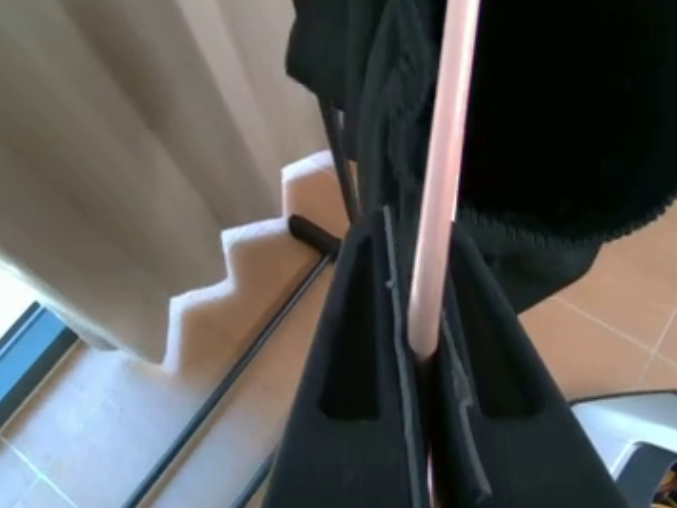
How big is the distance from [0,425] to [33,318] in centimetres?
21.7

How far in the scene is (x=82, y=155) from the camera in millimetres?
809

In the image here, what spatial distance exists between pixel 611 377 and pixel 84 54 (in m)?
1.033

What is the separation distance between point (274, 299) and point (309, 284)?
7.7cm

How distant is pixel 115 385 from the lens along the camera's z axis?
1.253 meters

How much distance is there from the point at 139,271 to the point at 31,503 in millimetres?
485

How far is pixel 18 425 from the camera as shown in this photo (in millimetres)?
1247

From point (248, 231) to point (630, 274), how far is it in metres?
0.811

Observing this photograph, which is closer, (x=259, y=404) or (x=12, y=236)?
(x=12, y=236)

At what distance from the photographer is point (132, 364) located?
126.8 cm

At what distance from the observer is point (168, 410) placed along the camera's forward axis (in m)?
1.209

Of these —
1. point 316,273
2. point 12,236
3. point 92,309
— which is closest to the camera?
point 12,236

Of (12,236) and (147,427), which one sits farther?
(147,427)

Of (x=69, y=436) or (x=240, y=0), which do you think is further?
(x=69, y=436)

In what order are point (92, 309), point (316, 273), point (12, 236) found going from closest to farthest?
point (12, 236) < point (92, 309) < point (316, 273)

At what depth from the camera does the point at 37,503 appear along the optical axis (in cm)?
116.3

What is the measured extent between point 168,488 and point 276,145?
0.652 metres

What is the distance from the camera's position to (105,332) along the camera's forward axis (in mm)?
1047

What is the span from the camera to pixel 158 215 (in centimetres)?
98.7

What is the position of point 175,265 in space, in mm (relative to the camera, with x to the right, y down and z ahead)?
(-284, 20, 1097)

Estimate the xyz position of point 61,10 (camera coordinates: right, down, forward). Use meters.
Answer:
(-0.293, -0.258, 0.669)

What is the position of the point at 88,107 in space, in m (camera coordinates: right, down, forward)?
(-0.303, -0.177, 0.765)

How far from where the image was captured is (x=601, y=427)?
846 millimetres
